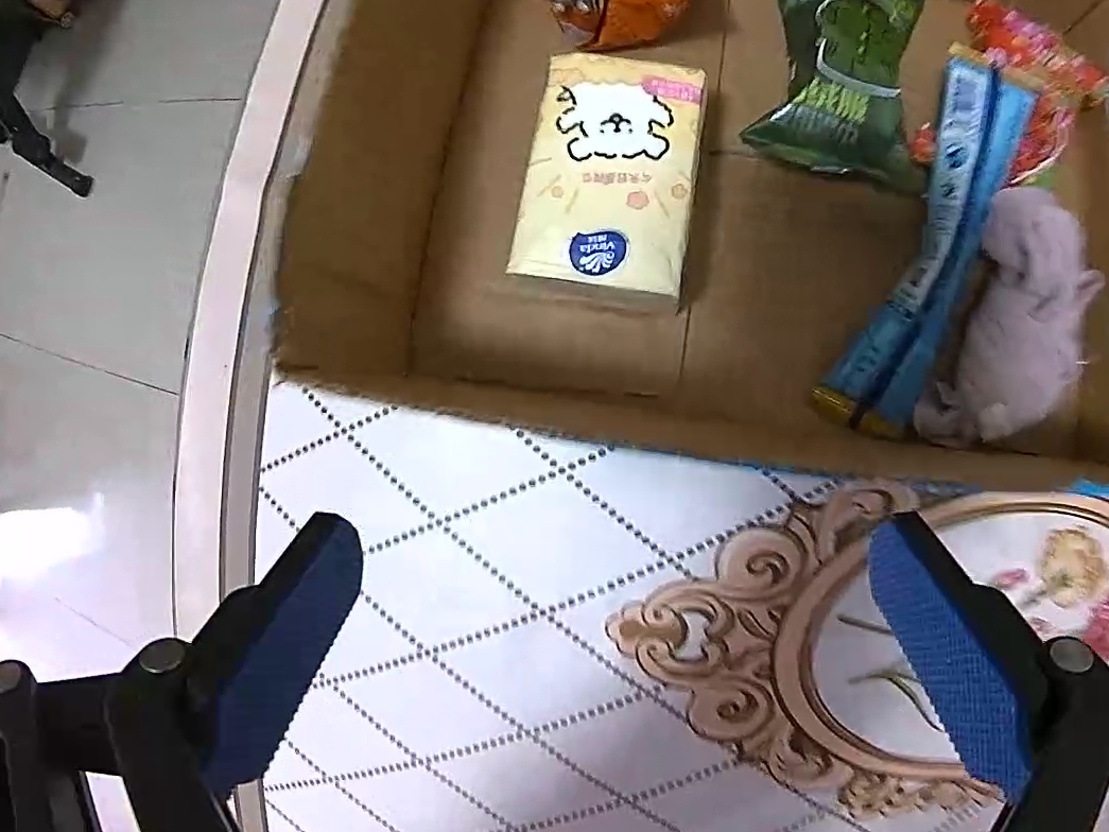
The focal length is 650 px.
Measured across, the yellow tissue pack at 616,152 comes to six centimetres.
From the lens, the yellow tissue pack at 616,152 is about twenty-three centimetres away.
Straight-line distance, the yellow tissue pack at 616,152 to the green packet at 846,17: twelve centimetres.
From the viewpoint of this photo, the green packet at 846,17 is twenty-four centimetres away.
